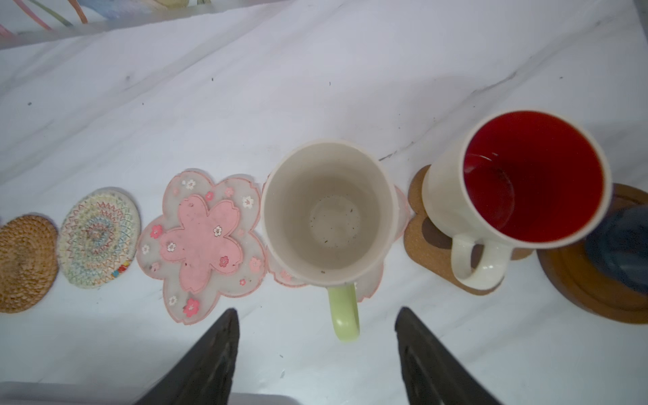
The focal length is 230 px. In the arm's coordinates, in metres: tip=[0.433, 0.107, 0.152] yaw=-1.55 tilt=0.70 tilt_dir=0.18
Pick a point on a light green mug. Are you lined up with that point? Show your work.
Light green mug: at (329, 210)
Where the gripper would land if lowered vertically: (323, 296)
Gap right in the image ≈ 0.000 m
Gap up in the image ≈ 0.062 m
Image right, in the arm's axes = (cos(yaw), sin(yaw)) = (cos(-1.55), sin(-1.55)) = (0.021, -1.000)
Image up, in the arm's axes = (-sin(yaw), cos(yaw)) = (1.000, 0.021)
Move = gap right * image right + gap up * image up = 0.000 * (0.021, -1.000) + 0.062 * (1.000, 0.021) = (0.062, 0.001) m
Target = tip + move = (0.433, 0.107) + (0.062, 0.001) = (0.495, 0.108) m
Length of the move = sqrt(0.062^2 + 0.001^2) = 0.062 m
Lined up (within 0.02 m)? 0.062 >= 0.02, so no
